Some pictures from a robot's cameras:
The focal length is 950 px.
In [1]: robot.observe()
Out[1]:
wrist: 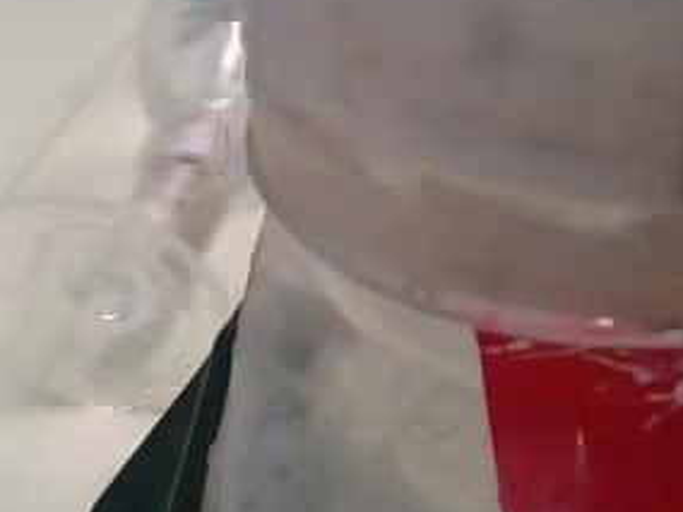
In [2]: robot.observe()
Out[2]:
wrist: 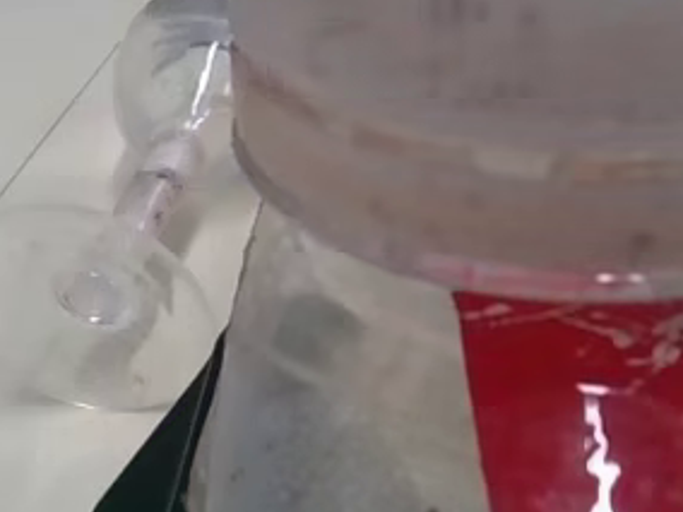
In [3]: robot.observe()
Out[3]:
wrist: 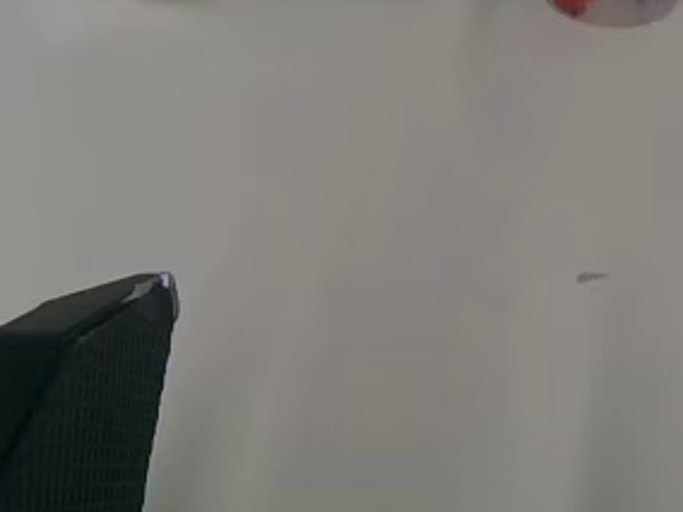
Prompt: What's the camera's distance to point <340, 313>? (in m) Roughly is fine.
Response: Around 0.21 m.

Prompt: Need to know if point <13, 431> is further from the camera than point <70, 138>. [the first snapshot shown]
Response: no

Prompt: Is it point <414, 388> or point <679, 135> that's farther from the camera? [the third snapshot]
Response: Point <679, 135>.

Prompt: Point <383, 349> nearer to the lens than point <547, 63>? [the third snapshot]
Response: yes

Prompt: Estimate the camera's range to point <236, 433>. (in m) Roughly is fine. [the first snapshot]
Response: I'd say 0.07 m.

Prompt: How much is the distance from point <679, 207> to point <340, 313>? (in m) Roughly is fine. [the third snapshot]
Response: The distance is about 0.09 m.

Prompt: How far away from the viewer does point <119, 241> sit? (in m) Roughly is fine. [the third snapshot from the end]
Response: About 0.24 m.

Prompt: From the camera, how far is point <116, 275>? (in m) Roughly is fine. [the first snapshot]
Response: 0.24 m or so.

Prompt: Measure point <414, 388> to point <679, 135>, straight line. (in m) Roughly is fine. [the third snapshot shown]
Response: My estimate is 0.10 m.

